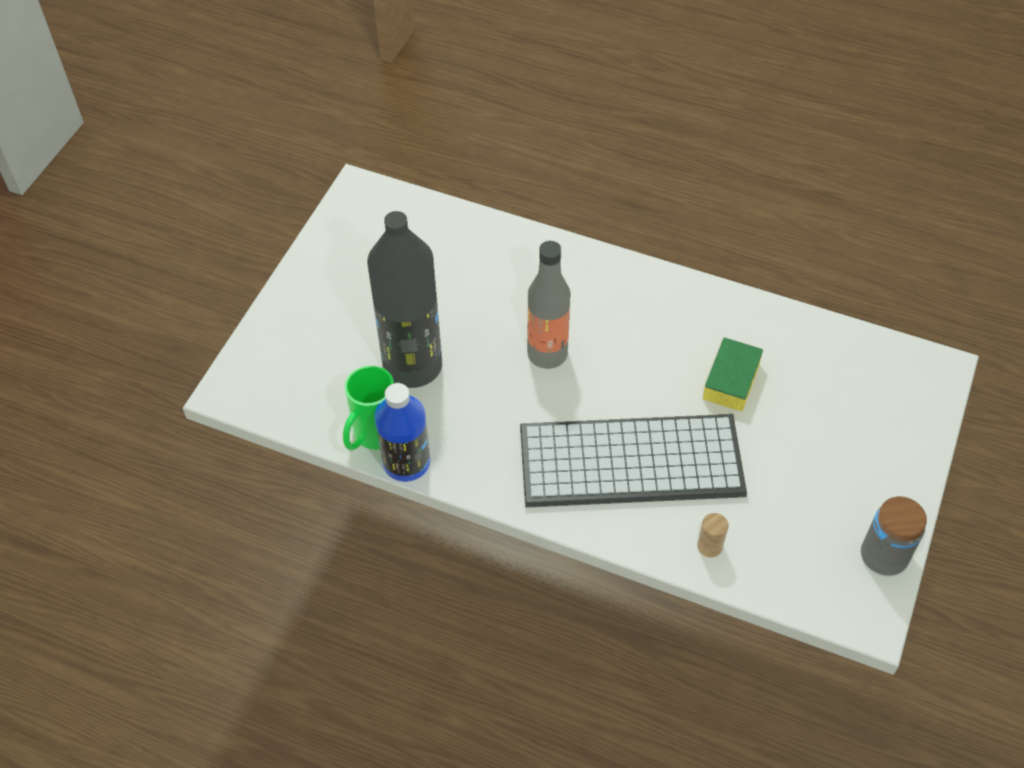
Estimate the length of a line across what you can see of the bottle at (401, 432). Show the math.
Physical span ≈ 6.4 cm
Edge pixels: (378, 435), (426, 430)
Apparent span = √((426 − 378)² + (435 − 430)²) = 48 px
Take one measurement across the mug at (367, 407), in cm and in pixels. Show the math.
Physical span ≈ 11.8 cm
Edge pixels: (365, 447), (370, 365)
Apparent span = √((370 − 365)² + (447 − 365)²) = 82 px
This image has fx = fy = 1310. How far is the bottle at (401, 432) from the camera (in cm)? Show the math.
Distance from the camera = focal length × physical span / apparent span = 1310 × 6.4 / 48 = 174.7 cm
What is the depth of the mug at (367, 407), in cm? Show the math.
Distance from the camera = focal length × physical span / apparent span = 1310 × 11.8 / 82 = 188.5 cm
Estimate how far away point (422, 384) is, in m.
1.883
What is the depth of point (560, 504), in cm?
176.6
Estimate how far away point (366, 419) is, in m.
1.763
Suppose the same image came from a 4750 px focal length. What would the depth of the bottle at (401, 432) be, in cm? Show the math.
Distance from the camera = focal length × physical span / apparent span = 4750 × 6.4 / 48 = 633.3 cm
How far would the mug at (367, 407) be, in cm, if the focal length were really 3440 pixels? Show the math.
Distance from the camera = focal length × physical span / apparent span = 3440 × 11.8 / 82 = 495.0 cm
